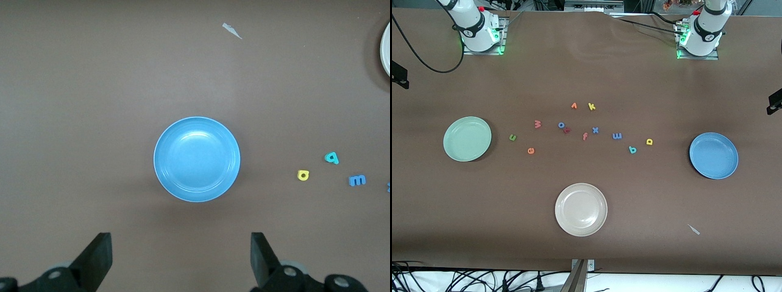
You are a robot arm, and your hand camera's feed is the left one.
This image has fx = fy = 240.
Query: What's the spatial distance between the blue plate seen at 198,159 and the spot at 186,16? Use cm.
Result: 33.0
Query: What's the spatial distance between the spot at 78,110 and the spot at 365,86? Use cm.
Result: 67.8
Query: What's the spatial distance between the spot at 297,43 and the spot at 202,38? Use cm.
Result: 22.3
